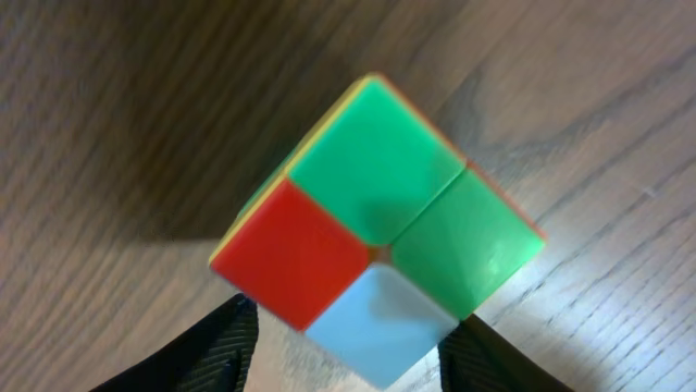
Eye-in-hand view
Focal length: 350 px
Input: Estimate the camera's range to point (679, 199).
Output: That's 12.4 cm.
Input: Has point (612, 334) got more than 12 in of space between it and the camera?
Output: No.
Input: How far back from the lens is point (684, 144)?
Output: Maybe 11.8 cm.
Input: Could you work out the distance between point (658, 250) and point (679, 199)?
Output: Close to 2.0 cm.
